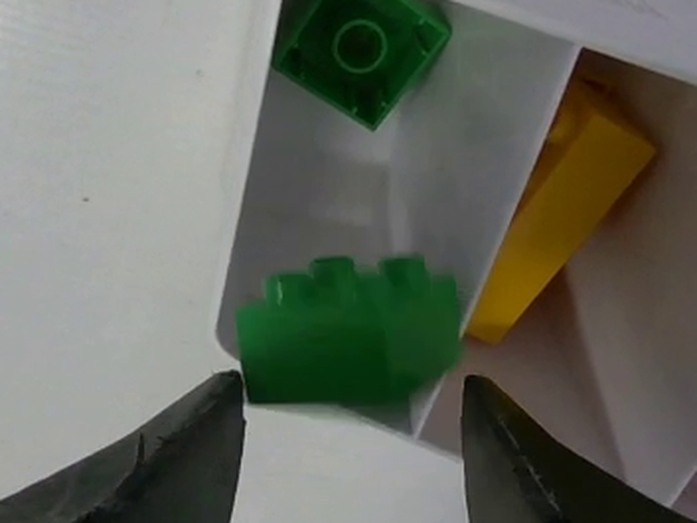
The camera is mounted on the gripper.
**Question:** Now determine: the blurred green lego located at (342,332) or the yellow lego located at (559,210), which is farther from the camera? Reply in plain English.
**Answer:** The yellow lego sits farther back.

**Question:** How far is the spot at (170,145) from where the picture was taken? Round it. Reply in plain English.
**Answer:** It's 0.23 m away.

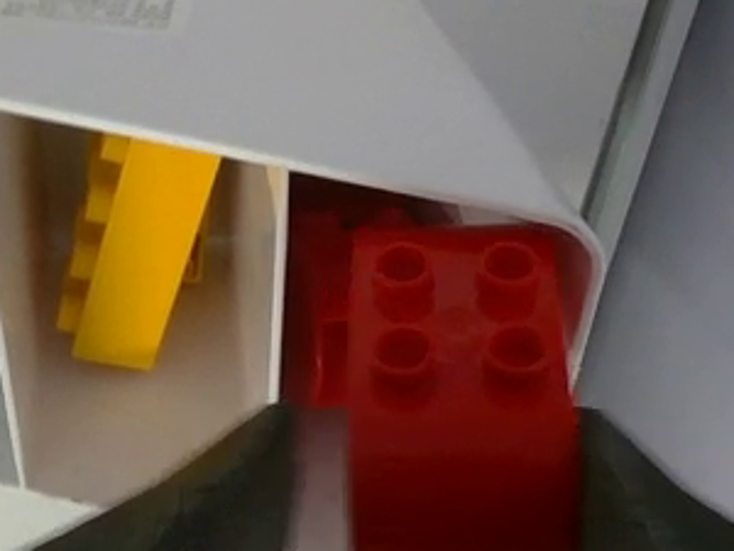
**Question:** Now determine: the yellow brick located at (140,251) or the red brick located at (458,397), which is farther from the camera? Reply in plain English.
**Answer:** The yellow brick sits farther back.

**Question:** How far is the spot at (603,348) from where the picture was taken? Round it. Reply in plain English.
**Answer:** It's 0.37 m away.

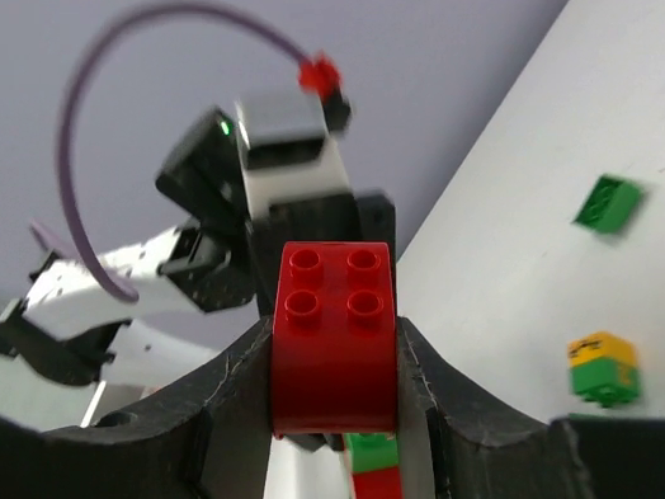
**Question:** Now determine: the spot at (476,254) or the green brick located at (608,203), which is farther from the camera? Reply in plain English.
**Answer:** The spot at (476,254) sits farther back.

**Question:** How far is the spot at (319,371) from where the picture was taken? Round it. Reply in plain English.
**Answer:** It's 0.12 m away.

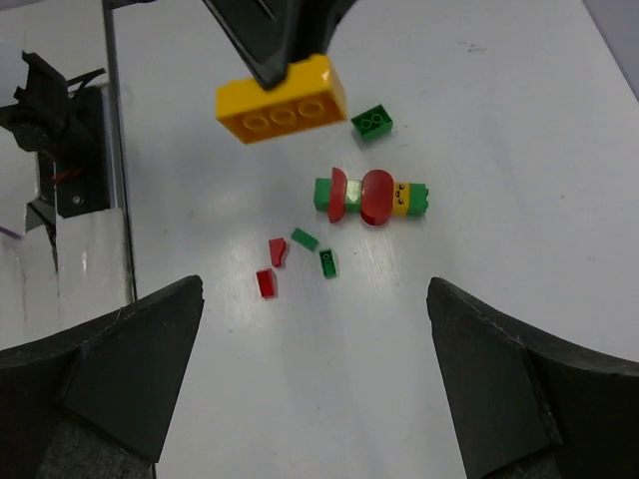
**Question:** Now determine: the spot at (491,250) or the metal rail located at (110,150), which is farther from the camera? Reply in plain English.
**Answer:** The metal rail located at (110,150) sits farther back.

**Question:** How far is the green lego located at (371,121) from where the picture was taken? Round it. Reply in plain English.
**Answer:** It's 0.52 m away.

